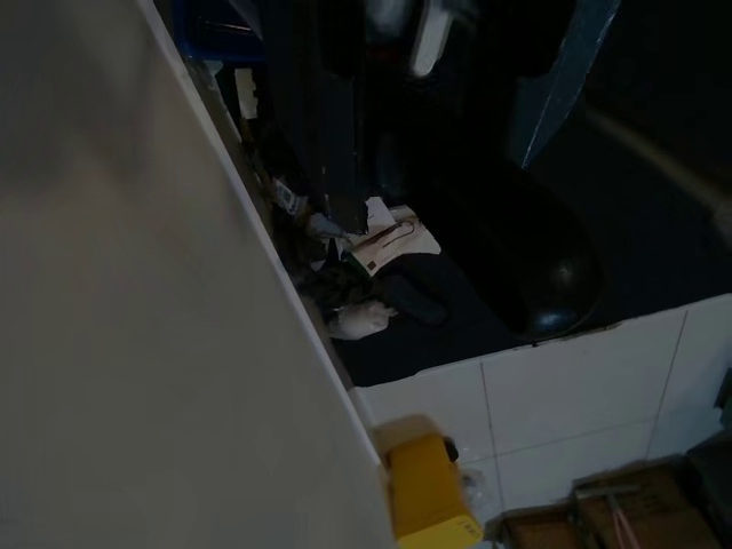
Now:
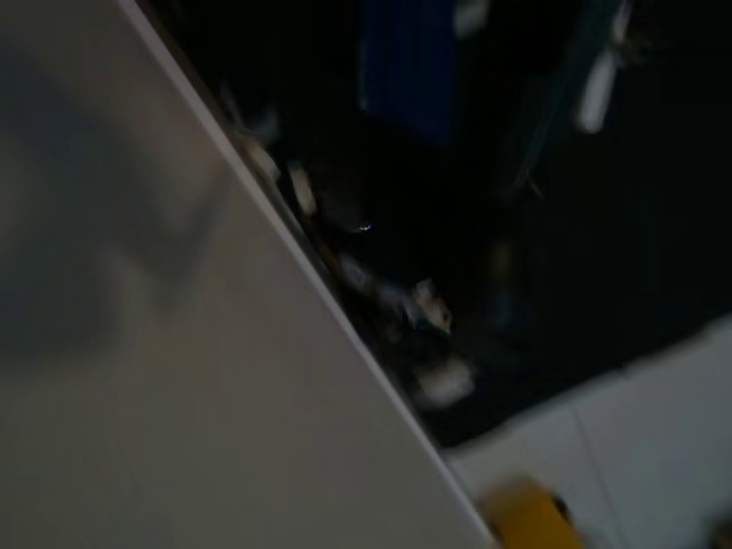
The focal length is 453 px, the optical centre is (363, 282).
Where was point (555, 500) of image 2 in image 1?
[446, 440]
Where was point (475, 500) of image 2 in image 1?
[371, 427]
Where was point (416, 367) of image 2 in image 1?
[335, 298]
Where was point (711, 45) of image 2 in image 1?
[694, 41]
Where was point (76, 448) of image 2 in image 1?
out of view
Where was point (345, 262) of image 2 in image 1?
[276, 179]
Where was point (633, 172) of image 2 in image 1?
[585, 155]
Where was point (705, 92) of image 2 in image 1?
[675, 89]
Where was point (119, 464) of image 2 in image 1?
out of view
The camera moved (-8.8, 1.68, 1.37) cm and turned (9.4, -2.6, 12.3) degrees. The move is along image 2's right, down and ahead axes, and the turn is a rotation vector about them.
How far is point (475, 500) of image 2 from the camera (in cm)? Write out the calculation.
Match in image 1: (371, 427)
Lens distortion: small
Corrected for the turn = (371, 427) rotated by (-9.4, 2.6, -12.3) degrees = (434, 507)
Parallax in x = 434 - 475 = -41 px
Pixels from centre = 434 - 363 = 71 px
Depth = (focal length × move right - pixels from centre × move ahead) / parallax = (453 × (-8.8) - 71 × 1.37) / (-41) = (-3986.4 - 97.27) / (-41) = -4083.67 / (-41) = 99.6 cm
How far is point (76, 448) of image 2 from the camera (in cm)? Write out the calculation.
Match in image 1: out of view, so can't triangulate
Estimated depth ≈ 16.7 cm
